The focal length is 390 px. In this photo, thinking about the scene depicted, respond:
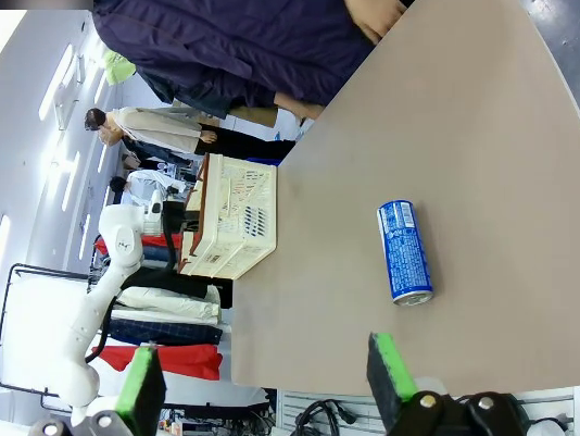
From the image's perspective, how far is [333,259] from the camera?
2.391ft

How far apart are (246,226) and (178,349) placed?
1736 mm

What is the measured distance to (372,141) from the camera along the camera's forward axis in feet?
2.19

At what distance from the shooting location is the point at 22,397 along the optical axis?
327.8cm

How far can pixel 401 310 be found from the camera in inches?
20.73

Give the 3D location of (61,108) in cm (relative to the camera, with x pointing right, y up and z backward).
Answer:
(-288.0, 141.9, -424.7)

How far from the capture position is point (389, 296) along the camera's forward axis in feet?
1.83

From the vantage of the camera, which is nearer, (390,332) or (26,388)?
(390,332)

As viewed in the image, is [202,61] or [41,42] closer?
[202,61]

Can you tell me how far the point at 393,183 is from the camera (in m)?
0.59

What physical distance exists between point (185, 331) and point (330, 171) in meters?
1.76

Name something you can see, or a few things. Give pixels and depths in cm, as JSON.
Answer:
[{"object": "basket", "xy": [241, 214], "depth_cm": 100.6}]

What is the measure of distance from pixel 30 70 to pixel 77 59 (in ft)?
4.11

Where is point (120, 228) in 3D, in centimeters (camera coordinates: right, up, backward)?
(-45.1, -2.7, -97.5)

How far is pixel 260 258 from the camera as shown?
1094mm

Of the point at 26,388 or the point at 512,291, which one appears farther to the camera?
the point at 26,388

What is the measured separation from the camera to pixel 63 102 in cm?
432.2

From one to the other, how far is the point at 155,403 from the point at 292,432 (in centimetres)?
103.6
